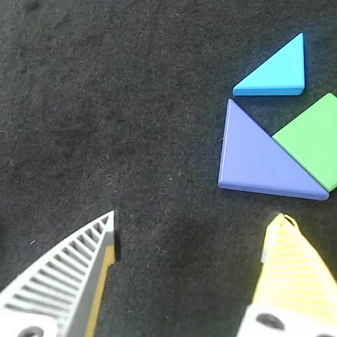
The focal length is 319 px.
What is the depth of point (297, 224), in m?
0.144
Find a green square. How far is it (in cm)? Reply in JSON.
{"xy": [327, 140], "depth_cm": 14.3}
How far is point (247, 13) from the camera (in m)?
0.189
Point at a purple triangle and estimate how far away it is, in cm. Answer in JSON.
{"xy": [253, 161], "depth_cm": 14.7}
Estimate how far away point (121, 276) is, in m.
0.152
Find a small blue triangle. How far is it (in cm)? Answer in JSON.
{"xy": [278, 70], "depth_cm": 16.2}
